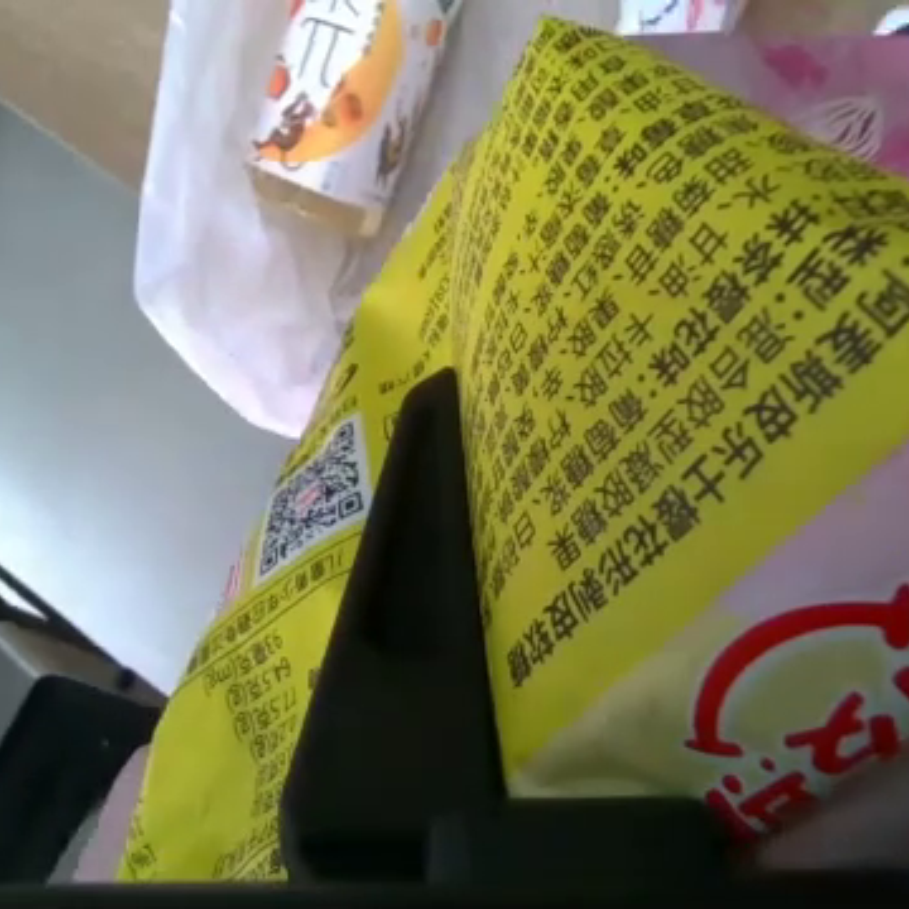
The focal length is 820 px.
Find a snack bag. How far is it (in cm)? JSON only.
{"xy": [778, 521], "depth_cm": 5.8}
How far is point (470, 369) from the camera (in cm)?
9.6
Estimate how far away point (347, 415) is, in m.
0.134
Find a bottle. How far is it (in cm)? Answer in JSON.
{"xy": [362, 46], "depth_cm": 34.0}
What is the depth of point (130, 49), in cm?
47.9
